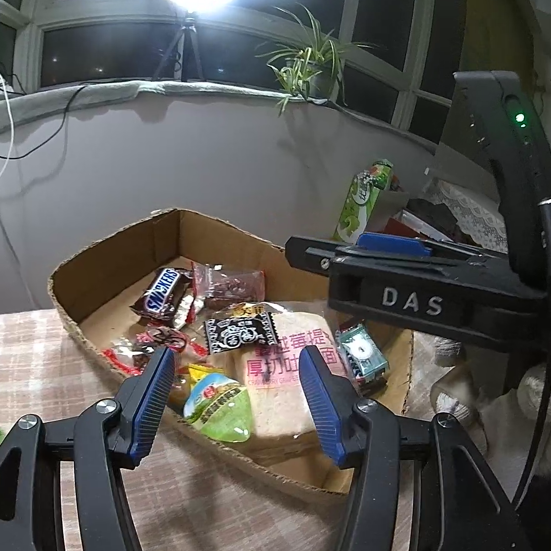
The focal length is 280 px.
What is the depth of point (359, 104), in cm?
144.9
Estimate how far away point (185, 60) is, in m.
0.48
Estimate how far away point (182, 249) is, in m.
0.32
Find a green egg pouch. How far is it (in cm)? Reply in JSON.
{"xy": [216, 405], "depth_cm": 14.7}
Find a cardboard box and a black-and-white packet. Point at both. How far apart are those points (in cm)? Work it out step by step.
Cardboard box: at (114, 267), depth: about 24.6 cm
Black-and-white packet: at (239, 334), depth: about 19.0 cm
Difference in the image plane: about 12.5 cm
Depth difference = 24.6 - 19.0 = 5.6 cm
Straight-line distance = sqrt(difference in the image plane^2 + depth difference^2) = sqrt(12.5^2 + 5.6^2) = 13.7 cm
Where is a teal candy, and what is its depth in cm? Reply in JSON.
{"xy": [361, 355], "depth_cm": 19.6}
